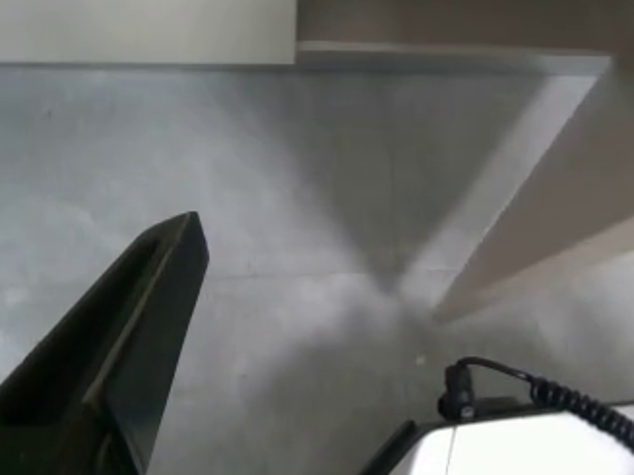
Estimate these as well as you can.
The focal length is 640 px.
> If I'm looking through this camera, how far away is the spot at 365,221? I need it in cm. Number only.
78.8
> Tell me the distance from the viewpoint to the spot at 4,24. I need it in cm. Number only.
62.6
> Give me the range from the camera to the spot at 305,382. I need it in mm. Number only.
741
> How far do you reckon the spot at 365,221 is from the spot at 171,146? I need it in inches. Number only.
9.9
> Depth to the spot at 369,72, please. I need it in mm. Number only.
821
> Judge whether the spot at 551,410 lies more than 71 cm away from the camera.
No.
